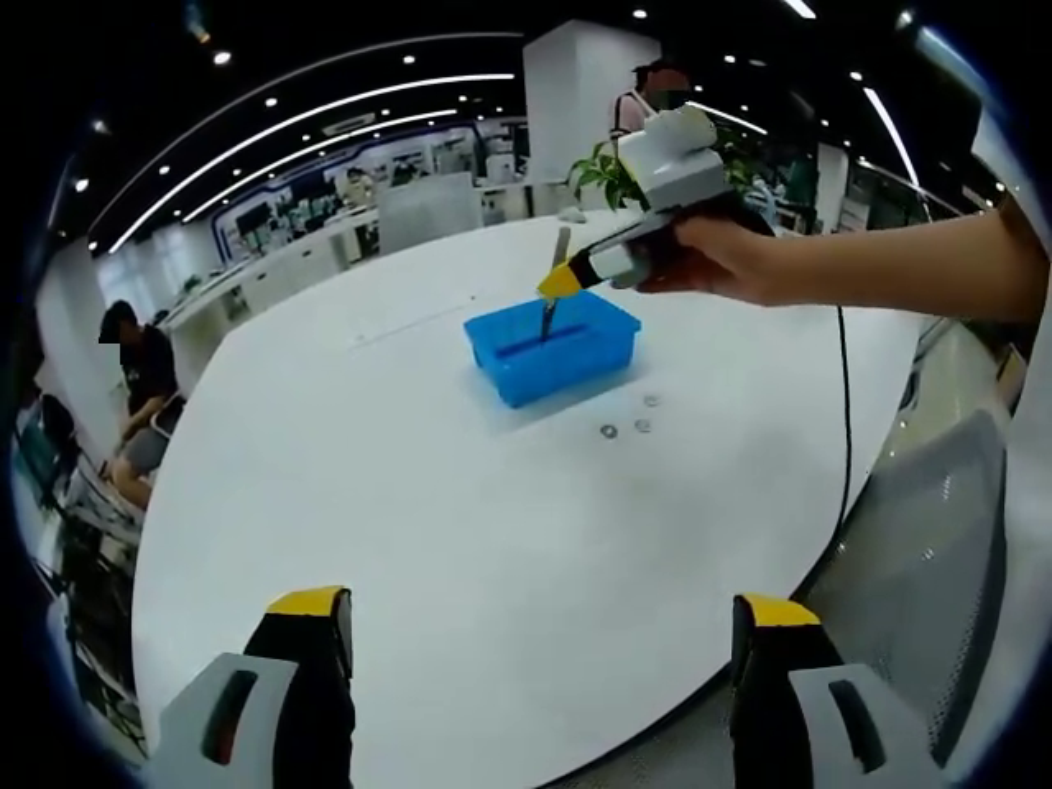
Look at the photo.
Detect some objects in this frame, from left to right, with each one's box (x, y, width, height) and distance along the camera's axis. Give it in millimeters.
gray mesh chair: [378, 173, 105, 82], 1217 mm
blue plastic bin: [464, 291, 177, 117], 439 mm
green potted plant: [567, 141, 82, 69], 582 mm

